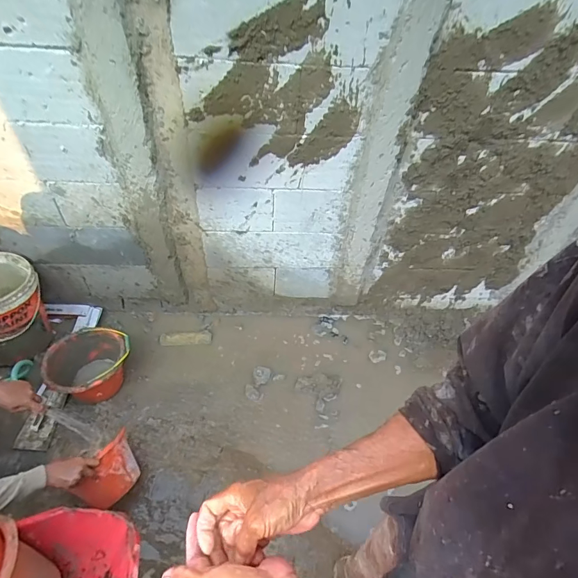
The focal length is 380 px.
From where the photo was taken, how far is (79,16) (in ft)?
3.14

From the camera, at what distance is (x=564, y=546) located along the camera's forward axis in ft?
0.74

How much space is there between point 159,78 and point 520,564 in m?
1.25

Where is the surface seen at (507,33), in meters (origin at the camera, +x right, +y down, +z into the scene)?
(0.659, -0.771, 1.138)

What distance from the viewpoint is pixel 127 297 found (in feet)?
5.66

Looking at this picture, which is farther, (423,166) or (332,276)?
(332,276)

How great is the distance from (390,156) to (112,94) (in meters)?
0.89

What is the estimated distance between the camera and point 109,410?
148.7cm

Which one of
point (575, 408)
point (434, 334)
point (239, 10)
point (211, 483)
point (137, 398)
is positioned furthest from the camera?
point (434, 334)

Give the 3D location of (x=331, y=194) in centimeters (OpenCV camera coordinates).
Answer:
(15.6, -34.5, 138.1)

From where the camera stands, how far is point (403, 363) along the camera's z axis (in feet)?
5.62

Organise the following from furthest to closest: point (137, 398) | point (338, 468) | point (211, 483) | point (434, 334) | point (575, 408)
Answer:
point (434, 334), point (137, 398), point (211, 483), point (338, 468), point (575, 408)

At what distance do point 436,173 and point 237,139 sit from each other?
2.335ft

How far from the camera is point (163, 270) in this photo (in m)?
1.61

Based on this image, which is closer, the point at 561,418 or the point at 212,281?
the point at 561,418

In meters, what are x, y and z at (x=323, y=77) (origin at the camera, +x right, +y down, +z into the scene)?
(0.102, -0.619, 1.104)

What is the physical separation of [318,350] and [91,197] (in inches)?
43.35

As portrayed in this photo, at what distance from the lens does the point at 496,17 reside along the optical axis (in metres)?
1.10

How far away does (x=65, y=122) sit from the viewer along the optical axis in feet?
3.80

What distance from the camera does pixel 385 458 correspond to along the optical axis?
0.43 m

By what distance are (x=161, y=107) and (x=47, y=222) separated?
2.192ft

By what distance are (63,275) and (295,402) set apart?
1115 millimetres

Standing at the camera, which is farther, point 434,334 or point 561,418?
point 434,334
